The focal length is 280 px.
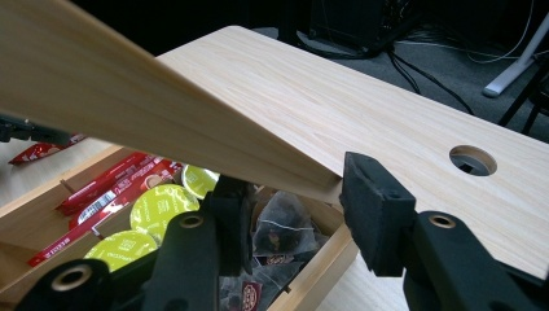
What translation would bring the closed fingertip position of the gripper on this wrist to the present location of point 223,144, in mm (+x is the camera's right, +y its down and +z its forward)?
(-19, -11, -55)

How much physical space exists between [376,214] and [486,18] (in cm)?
181.2

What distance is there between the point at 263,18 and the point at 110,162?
171.8 centimetres

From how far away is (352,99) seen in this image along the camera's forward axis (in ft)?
1.402

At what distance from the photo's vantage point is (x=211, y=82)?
48.2 centimetres

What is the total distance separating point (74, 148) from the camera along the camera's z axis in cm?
38.7

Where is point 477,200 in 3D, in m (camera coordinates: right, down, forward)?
(0.216, 0.047, 0.296)

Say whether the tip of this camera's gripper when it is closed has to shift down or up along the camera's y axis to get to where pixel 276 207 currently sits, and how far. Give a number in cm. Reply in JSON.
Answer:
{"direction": "down", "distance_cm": 3.1}

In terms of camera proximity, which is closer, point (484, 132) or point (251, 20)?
point (484, 132)

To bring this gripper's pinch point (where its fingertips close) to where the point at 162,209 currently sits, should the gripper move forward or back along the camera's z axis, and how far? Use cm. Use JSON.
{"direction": "forward", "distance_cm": 11.1}

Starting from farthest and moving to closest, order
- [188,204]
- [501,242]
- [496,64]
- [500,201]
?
1. [496,64]
2. [500,201]
3. [501,242]
4. [188,204]

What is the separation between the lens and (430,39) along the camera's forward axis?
1864mm

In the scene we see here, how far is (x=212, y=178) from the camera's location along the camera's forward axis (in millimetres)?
239

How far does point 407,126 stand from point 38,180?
48.3 centimetres

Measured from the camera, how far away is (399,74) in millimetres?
1612

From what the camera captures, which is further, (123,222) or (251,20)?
(251,20)

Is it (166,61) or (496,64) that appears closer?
(166,61)

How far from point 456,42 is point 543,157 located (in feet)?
6.136

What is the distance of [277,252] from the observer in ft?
0.697

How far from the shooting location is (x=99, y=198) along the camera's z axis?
0.242m

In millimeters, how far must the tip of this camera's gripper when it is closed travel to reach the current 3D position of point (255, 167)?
47

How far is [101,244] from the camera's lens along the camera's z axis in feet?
0.650

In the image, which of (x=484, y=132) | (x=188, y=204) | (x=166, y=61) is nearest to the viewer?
(x=188, y=204)

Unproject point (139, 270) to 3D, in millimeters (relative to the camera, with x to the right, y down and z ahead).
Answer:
(-29, 25, 61)

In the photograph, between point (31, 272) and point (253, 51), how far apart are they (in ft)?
1.561

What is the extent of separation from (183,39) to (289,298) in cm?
138.7

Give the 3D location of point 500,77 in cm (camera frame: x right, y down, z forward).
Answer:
(120.7, -42.1, 148.1)
